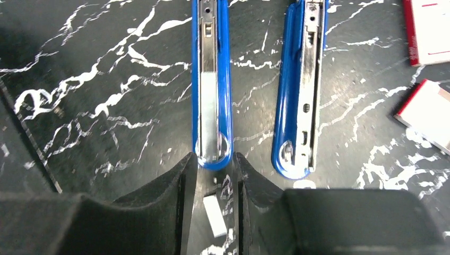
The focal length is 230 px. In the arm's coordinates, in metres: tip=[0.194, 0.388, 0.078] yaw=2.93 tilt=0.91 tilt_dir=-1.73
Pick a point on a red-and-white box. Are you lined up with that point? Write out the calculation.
Red-and-white box: at (424, 113)
Going straight down, the gripper lands at: (217, 153)
Gap right in the picture ≈ 0.176 m
Gap up in the picture ≈ 0.031 m
Picture right, in the arm's axes = (cos(yaw), sin(yaw)) = (cos(2.93), sin(2.93)) = (-0.978, 0.210)
Picture up, in the arm's axes = (-sin(yaw), cos(yaw)) = (-0.210, -0.978)
Move = gap right * picture right + gap up * picture up = 0.176 * (-0.978, 0.210) + 0.031 * (-0.210, -0.978) = (-0.179, 0.007) m
New position = tip + move = (0.194, 0.388) + (-0.179, 0.007) = (0.015, 0.395) m
Distance to move = sqrt((-0.179)^2 + 0.007^2) = 0.179 m
Lined up (within 0.02 m)? 0.179 >= 0.02, so no
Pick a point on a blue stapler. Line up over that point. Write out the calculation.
Blue stapler: at (294, 149)
Going straight down, the gripper lands at: (217, 153)
Gap right in the picture ≈ 0.061 m
Gap up in the picture ≈ 0.003 m
Picture right, in the arm's axes = (cos(yaw), sin(yaw)) = (cos(2.93), sin(2.93)) = (-0.978, 0.210)
Picture up, in the arm's axes = (-sin(yaw), cos(yaw)) = (-0.210, -0.978)
Move = gap right * picture right + gap up * picture up = 0.061 * (-0.978, 0.210) + 0.003 * (-0.210, -0.978) = (-0.060, 0.010) m
New position = tip + move = (0.194, 0.388) + (-0.060, 0.010) = (0.134, 0.398) m
Distance to move = sqrt((-0.060)^2 + 0.010^2) = 0.061 m
Lined up already (within 0.02 m)? 0.061 >= 0.02, so no
